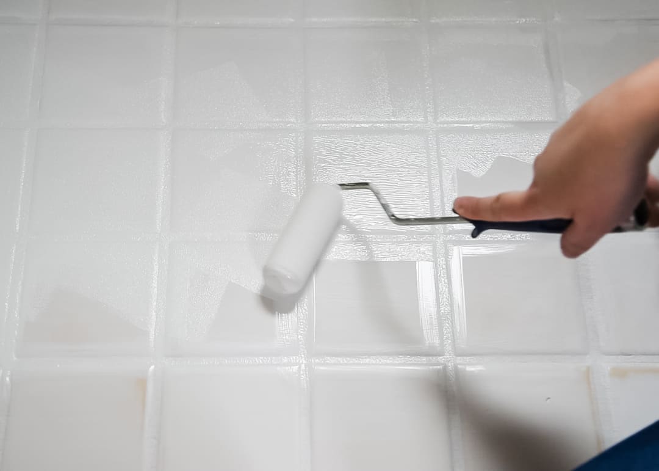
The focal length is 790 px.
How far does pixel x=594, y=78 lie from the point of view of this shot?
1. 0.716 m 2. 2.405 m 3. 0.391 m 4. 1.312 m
1
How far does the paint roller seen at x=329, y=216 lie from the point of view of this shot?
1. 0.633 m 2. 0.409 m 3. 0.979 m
1
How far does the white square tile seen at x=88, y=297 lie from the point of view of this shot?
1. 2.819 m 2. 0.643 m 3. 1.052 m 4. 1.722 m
2
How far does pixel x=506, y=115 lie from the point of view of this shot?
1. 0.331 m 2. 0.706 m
2
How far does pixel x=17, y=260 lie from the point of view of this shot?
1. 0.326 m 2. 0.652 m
2
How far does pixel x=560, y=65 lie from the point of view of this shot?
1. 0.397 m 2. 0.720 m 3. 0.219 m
2
